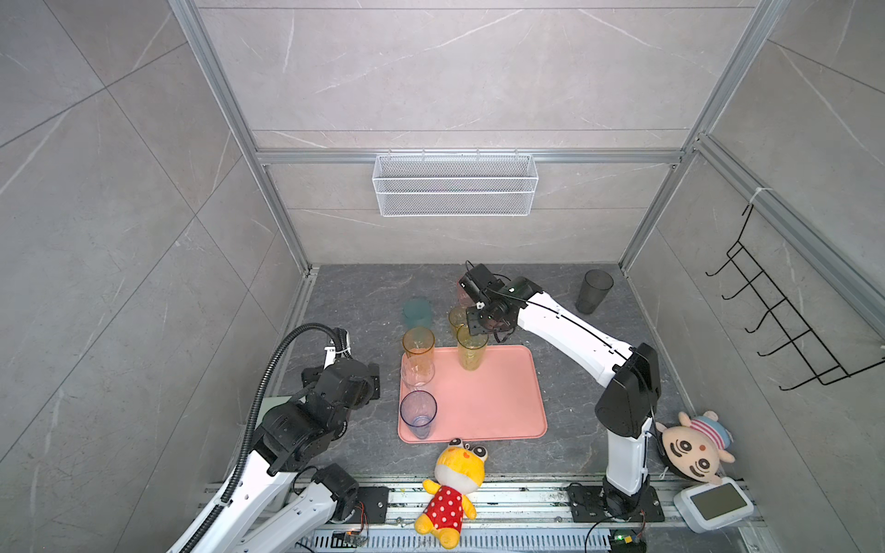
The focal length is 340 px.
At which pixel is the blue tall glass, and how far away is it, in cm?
(419, 411), 79.5 cm
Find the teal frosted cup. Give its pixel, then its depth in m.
(413, 309), 0.977 m
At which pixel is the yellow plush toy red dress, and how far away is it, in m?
(459, 469), 0.727 m
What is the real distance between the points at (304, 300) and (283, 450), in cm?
80.8
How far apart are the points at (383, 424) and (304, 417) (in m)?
0.44
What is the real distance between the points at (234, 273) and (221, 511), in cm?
63.7
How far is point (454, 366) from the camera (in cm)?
96.2
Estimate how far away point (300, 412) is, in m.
0.47
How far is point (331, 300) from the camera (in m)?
1.14
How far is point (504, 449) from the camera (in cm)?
83.1
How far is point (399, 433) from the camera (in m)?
0.84
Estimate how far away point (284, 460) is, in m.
0.43
